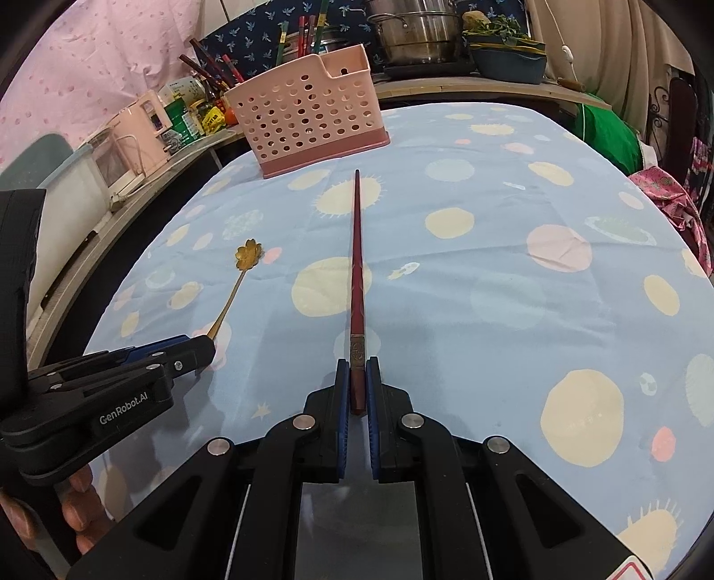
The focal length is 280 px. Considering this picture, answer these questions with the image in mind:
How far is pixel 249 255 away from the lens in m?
0.213

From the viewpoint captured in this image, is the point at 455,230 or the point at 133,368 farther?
the point at 455,230

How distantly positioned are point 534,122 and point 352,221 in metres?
0.367

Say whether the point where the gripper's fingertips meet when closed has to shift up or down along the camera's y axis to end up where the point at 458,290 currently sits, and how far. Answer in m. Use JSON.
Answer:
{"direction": "up", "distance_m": 0.042}

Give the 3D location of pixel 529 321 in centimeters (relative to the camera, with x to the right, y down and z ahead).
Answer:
(8.5, 1.1, 11.9)

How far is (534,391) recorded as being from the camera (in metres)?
0.098

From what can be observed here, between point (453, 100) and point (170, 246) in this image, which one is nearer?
point (170, 246)

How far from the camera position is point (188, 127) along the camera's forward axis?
65.0cm

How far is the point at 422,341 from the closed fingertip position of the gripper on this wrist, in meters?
0.034

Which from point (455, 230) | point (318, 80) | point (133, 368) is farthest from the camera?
point (318, 80)

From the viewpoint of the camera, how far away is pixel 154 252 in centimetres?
31.9

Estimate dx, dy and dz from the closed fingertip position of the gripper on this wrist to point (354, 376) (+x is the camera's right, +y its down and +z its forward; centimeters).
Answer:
(-0.3, -0.1, -0.4)

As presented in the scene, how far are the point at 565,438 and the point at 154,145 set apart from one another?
0.963m

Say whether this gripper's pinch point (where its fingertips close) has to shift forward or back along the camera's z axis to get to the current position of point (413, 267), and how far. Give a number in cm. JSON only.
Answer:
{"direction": "forward", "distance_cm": 3.6}

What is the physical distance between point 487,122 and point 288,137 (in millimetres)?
286

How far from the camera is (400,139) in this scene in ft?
1.029

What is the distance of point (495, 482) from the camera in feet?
0.162

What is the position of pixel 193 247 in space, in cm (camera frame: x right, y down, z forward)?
(-19.4, -6.2, 27.9)

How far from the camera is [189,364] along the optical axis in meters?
0.134

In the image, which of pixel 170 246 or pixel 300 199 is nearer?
pixel 300 199

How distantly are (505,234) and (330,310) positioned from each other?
0.403 feet

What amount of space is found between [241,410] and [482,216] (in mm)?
199

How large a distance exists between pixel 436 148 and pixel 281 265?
0.702 ft

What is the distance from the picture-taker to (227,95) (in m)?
0.254

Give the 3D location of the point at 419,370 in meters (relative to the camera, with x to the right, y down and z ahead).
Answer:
(0.028, 0.033, 0.123)

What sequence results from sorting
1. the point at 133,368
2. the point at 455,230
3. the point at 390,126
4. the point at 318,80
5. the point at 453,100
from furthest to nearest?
1. the point at 453,100
2. the point at 390,126
3. the point at 318,80
4. the point at 455,230
5. the point at 133,368

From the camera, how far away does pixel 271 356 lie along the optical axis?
0.494 feet
